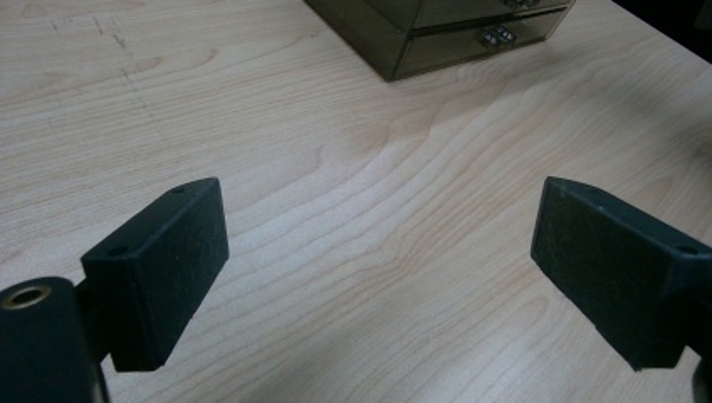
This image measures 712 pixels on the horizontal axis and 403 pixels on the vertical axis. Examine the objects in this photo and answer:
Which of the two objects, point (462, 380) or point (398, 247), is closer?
point (462, 380)

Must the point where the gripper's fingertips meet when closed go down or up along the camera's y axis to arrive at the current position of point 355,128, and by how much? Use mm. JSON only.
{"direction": "up", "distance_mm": 46}

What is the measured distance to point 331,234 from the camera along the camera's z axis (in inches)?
6.69

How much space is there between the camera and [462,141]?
0.782ft

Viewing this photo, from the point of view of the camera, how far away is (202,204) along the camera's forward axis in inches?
3.40

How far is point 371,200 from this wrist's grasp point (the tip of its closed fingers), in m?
0.077

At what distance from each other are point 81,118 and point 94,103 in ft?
0.038

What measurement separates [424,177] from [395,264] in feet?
0.203

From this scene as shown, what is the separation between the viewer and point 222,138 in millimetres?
186

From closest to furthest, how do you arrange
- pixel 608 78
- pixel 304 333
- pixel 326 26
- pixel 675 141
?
pixel 304 333
pixel 326 26
pixel 675 141
pixel 608 78

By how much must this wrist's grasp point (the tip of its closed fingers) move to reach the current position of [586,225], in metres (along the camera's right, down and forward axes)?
(0.040, 0.003, -0.033)

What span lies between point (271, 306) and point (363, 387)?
4.6cm

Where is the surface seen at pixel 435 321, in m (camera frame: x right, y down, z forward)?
(0.035, 0.052, 0.158)

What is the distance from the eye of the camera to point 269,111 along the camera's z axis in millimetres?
206

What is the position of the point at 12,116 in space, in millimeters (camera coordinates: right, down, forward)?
(-153, -38, 161)

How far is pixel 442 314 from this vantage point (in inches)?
6.34

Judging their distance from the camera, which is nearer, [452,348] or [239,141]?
[452,348]

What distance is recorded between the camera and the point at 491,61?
317mm

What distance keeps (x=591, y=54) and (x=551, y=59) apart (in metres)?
0.075

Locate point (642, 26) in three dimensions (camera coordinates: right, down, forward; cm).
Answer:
(39.7, -24.4, 50.2)

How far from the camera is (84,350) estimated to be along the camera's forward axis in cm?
4.9

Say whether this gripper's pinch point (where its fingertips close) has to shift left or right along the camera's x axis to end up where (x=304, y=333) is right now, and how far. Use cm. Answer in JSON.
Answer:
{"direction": "left", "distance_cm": 3.0}

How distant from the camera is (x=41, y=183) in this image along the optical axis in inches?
5.77

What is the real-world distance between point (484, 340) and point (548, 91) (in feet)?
0.803

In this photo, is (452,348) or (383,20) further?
(383,20)

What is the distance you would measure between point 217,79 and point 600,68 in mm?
377

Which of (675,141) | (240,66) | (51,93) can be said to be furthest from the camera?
(675,141)
